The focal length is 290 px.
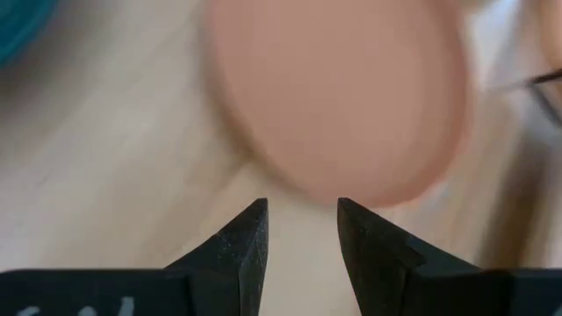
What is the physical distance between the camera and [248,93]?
14.5 cm

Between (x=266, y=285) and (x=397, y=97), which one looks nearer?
(x=266, y=285)

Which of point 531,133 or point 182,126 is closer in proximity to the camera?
point 182,126

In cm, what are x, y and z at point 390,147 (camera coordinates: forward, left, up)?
(18.1, -7.0, 0.8)

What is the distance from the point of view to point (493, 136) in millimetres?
224

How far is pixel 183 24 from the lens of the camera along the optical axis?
133 millimetres

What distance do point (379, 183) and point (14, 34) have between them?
0.609ft

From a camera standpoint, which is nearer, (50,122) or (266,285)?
(50,122)

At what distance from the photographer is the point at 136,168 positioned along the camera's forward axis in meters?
0.123

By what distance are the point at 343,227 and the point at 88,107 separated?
0.368ft

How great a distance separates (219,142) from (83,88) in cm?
6.0

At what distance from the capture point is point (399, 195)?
18.2 cm

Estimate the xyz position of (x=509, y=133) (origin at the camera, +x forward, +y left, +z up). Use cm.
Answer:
(23.3, -19.0, 2.2)

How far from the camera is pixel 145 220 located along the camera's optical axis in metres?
0.124

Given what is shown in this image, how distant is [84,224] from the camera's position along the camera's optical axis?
115 millimetres

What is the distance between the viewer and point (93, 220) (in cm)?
11.6

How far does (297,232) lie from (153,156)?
0.081m
